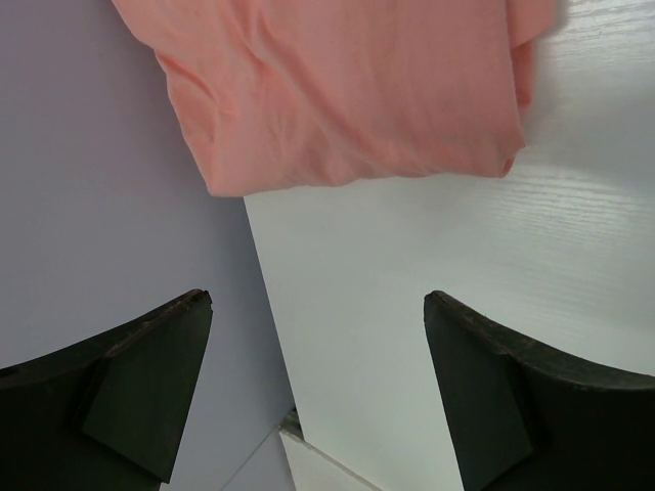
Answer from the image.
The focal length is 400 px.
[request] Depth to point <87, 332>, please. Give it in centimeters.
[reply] 30.0 cm
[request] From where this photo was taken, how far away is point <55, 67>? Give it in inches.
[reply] 9.8 in
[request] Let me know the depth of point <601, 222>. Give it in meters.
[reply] 0.179 m
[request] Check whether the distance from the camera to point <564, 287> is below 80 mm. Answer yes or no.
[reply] no
